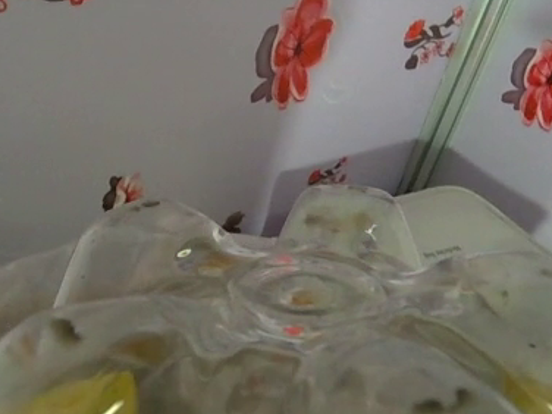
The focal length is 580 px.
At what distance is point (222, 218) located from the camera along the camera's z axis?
58.2 cm

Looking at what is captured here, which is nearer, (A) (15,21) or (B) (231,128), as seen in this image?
(A) (15,21)

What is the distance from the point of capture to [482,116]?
28.25 inches

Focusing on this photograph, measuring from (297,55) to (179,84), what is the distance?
124 mm

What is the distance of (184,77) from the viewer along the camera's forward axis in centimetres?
45.5

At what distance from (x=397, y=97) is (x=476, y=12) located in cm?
13.9

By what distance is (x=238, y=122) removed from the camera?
0.523 meters

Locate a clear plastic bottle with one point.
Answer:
(294, 392)

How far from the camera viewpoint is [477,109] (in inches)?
28.33

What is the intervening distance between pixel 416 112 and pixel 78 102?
44.5cm

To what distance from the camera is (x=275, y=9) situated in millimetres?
475

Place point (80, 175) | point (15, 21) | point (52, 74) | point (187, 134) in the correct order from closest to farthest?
point (15, 21) → point (52, 74) → point (80, 175) → point (187, 134)

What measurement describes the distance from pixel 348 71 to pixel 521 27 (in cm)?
23.3

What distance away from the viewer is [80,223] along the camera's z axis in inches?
18.48

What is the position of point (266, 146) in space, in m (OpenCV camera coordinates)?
(-0.009, -0.060, 0.566)

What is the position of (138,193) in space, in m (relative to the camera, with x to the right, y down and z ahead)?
(-0.116, -0.012, 0.492)

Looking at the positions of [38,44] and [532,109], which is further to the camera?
[532,109]

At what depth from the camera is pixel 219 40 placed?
0.458 meters
